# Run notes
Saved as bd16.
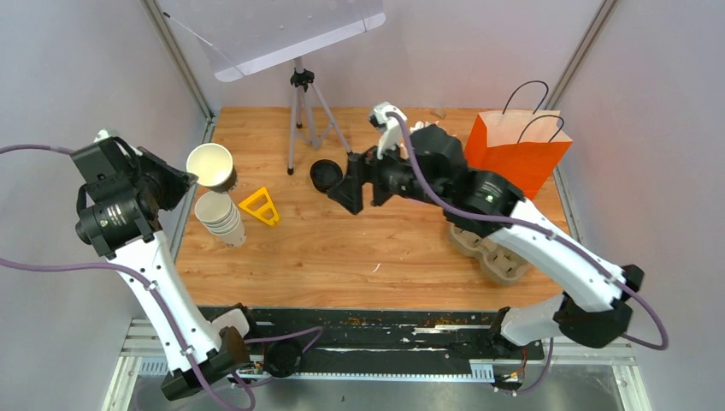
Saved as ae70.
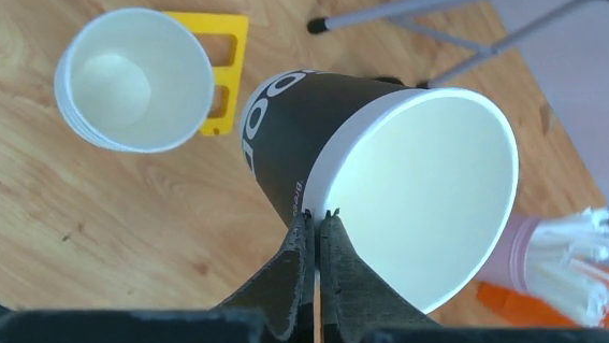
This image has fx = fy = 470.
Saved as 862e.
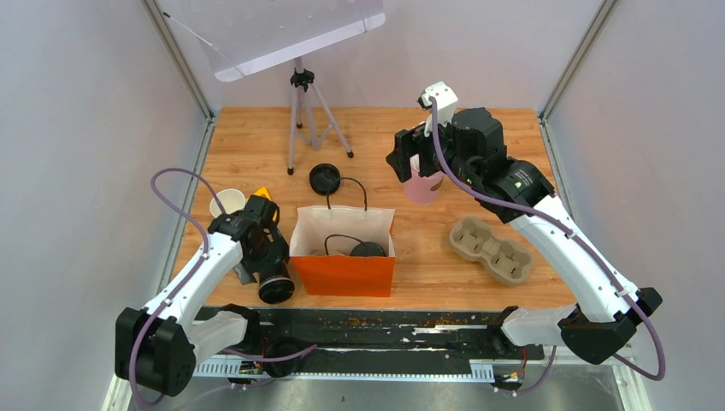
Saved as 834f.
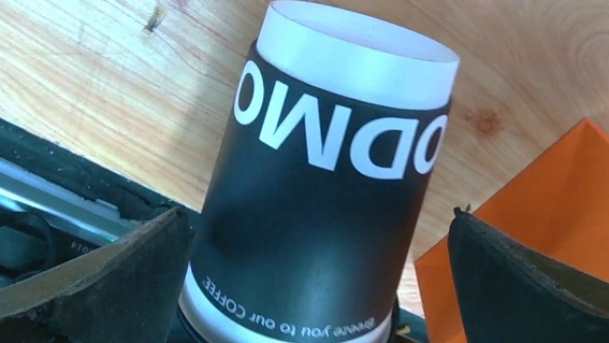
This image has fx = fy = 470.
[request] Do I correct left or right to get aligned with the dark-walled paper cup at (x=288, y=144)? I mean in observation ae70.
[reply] To center on the dark-walled paper cup at (x=288, y=144), the arm must translate left.
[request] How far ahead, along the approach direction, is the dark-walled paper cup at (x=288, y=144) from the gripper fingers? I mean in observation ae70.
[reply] The fingertips would draw level with the dark-walled paper cup at (x=288, y=144) after a forward move of 1.3 inches.
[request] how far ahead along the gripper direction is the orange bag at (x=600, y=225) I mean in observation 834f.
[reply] Looking down the gripper's axis, the fingertips are behind the orange bag at (x=600, y=225) by 0.3 inches.
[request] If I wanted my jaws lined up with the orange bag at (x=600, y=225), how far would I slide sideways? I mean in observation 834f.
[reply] In the left-right direction, the orange bag at (x=600, y=225) is displaced from the claw by 4.0 inches right.
